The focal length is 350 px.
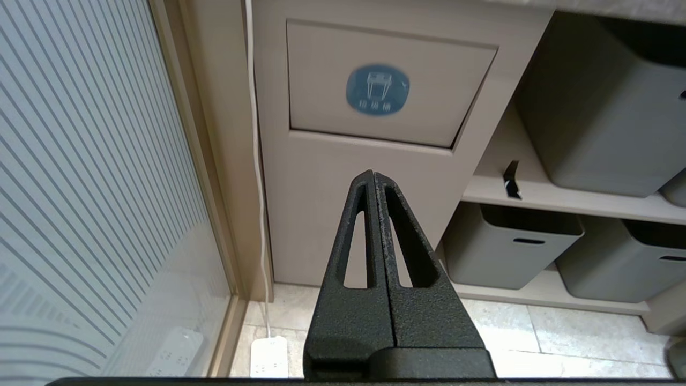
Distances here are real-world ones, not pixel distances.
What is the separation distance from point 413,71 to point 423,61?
2.2cm

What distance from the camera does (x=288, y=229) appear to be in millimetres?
872

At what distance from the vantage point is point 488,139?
0.626 m

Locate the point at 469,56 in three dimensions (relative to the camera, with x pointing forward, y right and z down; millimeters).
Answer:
(522, 192, -211)

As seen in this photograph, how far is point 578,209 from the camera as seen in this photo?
0.775 m

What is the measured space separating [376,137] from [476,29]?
0.816 feet

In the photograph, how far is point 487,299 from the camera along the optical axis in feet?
3.628

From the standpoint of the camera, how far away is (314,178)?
734mm

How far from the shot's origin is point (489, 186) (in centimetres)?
78.8

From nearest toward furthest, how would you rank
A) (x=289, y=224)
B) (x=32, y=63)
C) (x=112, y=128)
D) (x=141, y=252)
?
(x=32, y=63), (x=112, y=128), (x=141, y=252), (x=289, y=224)

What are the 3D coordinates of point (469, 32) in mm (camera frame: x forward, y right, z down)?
(493, 182, -233)

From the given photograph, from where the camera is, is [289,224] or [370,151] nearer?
[370,151]

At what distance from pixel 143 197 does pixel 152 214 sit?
35 millimetres

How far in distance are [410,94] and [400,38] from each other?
0.334ft

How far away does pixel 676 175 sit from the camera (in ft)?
2.561

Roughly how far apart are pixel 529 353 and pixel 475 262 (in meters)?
0.319

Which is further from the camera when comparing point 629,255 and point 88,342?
point 629,255

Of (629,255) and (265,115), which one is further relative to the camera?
(629,255)

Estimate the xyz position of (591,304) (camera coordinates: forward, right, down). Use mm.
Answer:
(1099, 799, 343)

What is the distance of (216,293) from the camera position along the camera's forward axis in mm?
795

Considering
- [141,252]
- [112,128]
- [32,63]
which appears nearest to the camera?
[32,63]

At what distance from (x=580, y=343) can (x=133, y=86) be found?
4.245 feet

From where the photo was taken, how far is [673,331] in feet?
3.482
